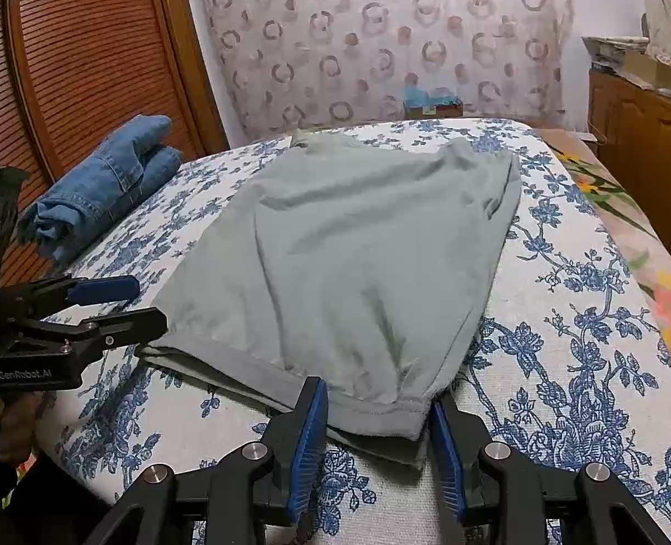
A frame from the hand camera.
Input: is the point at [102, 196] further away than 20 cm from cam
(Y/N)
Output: Y
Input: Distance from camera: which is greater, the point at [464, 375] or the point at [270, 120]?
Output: the point at [270, 120]
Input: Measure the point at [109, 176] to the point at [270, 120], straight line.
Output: 207.4 cm
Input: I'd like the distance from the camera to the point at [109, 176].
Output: 37.7 cm
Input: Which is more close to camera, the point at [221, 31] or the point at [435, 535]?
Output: the point at [435, 535]
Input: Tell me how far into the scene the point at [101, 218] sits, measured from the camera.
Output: 38.7 cm
